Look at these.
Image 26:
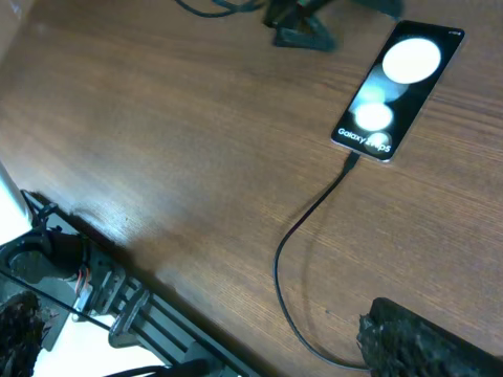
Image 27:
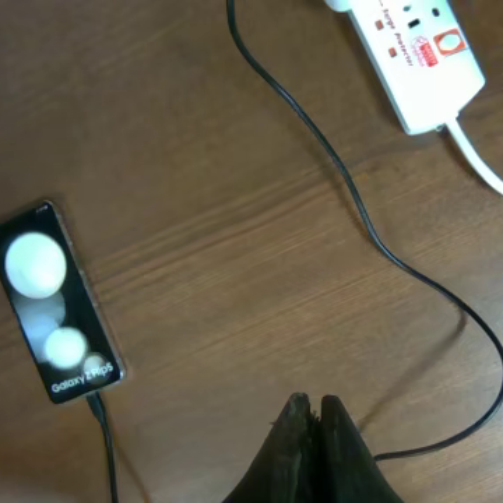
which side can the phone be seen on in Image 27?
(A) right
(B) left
(B) left
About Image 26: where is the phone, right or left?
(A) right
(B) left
(A) right
